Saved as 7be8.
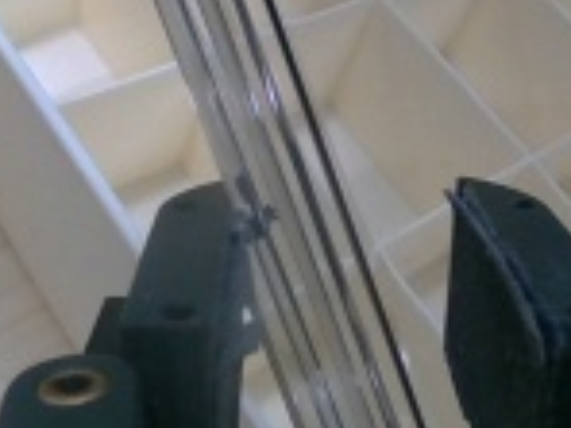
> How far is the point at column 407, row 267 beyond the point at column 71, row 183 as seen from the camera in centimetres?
4.4 cm
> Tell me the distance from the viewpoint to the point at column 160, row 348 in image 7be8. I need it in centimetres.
7.3 cm
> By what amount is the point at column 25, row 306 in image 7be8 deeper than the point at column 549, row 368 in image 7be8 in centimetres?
13.2 cm
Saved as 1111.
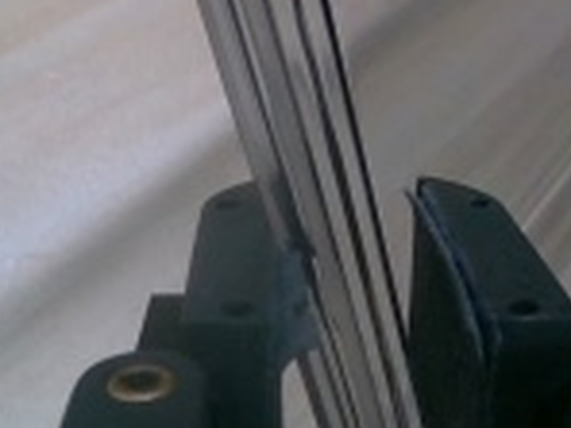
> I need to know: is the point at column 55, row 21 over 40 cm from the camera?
No
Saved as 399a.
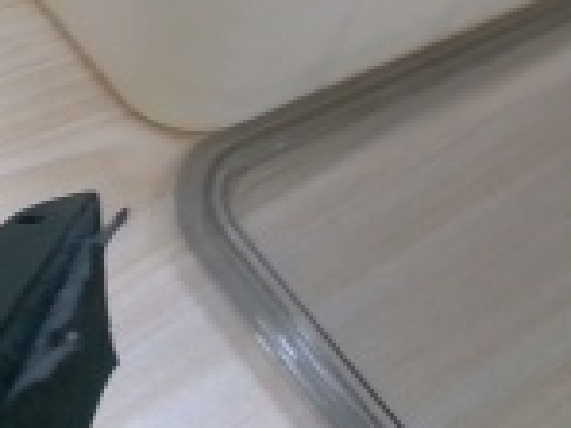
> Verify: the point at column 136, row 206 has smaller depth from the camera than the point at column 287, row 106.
Yes
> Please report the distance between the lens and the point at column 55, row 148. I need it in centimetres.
22.4 cm
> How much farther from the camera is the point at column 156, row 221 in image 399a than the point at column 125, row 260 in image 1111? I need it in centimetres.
4.2 cm
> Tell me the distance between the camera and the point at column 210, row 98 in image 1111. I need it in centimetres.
20.4 cm
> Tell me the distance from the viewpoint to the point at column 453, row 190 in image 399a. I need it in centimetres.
25.2 cm
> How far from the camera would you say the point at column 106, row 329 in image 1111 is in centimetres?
16.9 cm
